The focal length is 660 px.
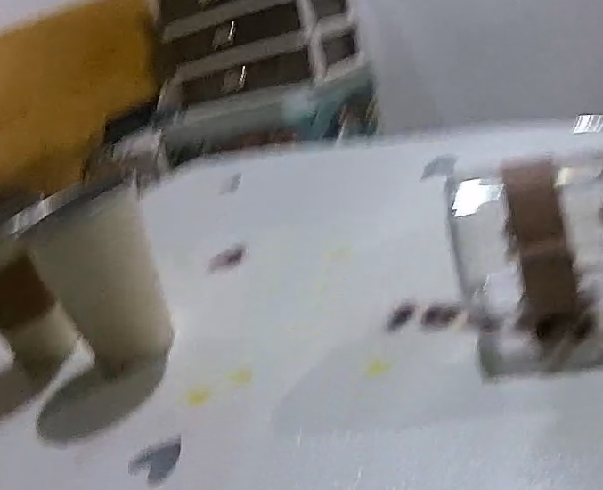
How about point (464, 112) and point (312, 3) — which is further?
point (464, 112)

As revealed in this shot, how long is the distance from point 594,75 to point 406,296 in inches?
37.73

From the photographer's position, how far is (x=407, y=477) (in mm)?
245

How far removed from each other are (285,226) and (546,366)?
313 millimetres

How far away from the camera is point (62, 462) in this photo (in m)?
0.34

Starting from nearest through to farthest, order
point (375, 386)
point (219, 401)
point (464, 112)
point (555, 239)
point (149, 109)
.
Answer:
point (555, 239) → point (375, 386) → point (219, 401) → point (464, 112) → point (149, 109)

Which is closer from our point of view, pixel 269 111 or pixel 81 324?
pixel 81 324

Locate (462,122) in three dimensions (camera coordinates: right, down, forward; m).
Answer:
(0.322, -0.261, 1.336)

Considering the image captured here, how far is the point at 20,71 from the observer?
1350mm

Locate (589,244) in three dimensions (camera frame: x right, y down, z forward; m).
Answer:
(0.124, -0.003, 0.272)

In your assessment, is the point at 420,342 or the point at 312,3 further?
the point at 312,3

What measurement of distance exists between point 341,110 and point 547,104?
0.40 m

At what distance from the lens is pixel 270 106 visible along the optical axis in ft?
3.95

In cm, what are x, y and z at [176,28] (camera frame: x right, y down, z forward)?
(-26.9, -45.6, 132.7)

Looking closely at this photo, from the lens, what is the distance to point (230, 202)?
681 millimetres

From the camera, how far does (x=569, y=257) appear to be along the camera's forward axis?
0.28 meters

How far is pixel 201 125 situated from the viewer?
130.5cm

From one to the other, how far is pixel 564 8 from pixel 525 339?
1018mm

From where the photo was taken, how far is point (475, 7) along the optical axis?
1.21 meters

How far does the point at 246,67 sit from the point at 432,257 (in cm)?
95.7

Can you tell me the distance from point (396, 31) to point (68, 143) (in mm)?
752

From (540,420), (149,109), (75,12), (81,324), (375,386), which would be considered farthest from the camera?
(149,109)

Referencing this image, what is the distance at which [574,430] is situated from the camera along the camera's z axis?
0.781 ft
